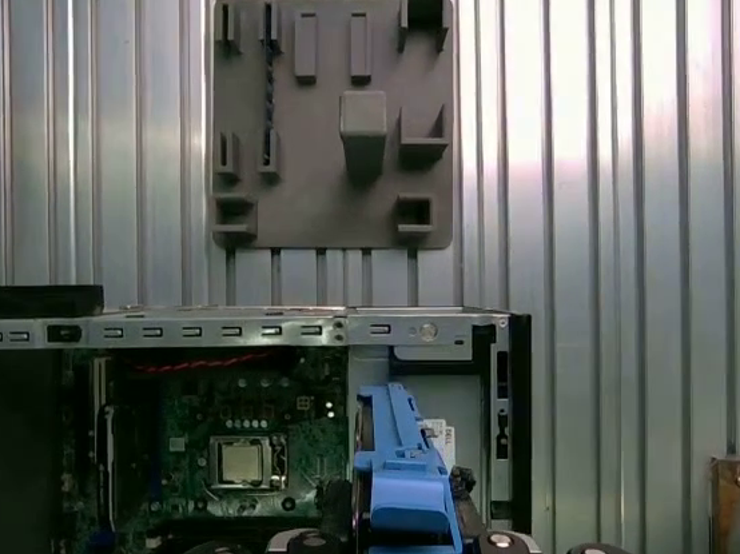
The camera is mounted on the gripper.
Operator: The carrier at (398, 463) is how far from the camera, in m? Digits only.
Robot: 0.138
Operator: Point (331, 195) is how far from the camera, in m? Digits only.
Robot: 0.457
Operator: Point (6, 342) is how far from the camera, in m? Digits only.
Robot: 0.288
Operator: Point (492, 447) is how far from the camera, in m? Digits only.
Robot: 0.292
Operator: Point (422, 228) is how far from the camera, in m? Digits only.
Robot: 0.419
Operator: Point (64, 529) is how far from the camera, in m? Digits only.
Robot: 0.436
